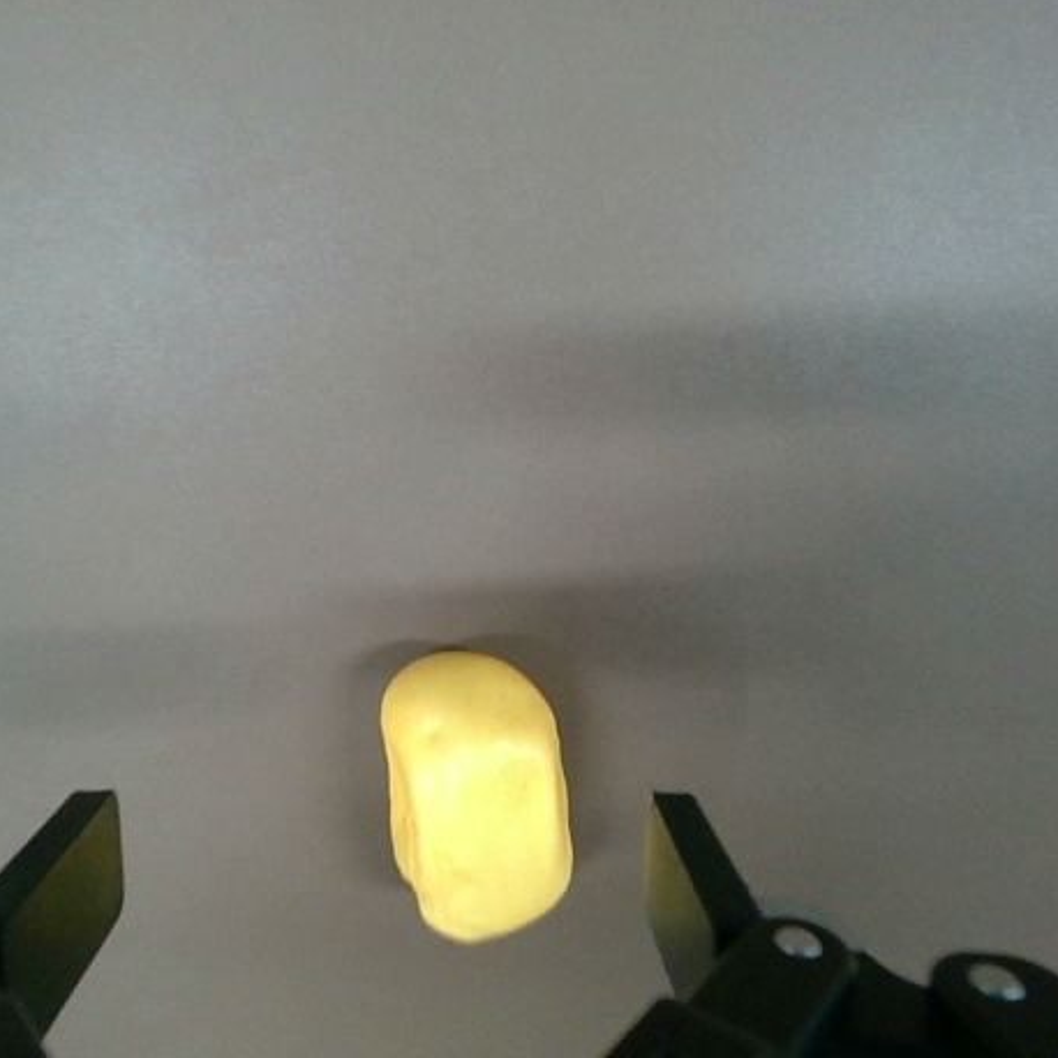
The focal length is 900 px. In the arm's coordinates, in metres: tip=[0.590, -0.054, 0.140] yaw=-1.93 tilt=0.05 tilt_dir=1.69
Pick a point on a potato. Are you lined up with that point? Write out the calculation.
Potato: at (479, 798)
Going straight down, the gripper lands at: (414, 720)
Error right in the image ≈ 0.017 m
Error up in the image ≈ -0.018 m
Image right, in the arm's axes = (cos(yaw), sin(yaw)) = (cos(-1.93), sin(-1.93)) = (-0.352, -0.936)
Image up, in the arm's axes = (-sin(yaw), cos(yaw)) = (0.936, -0.352)
Move = error right · image right + error up · image up = 0.017 · (-0.352, -0.936) + (-0.018) · (0.936, -0.352) = (-0.023, -0.010) m
Goal = tip + move = (0.590, -0.054) + (-0.023, -0.010) = (0.567, -0.064) m
Length of the move = √((-0.023)² + (-0.010)²) = 0.025 m
Lined up (within 0.02 m)? 0.025 ≥ 0.02, so no
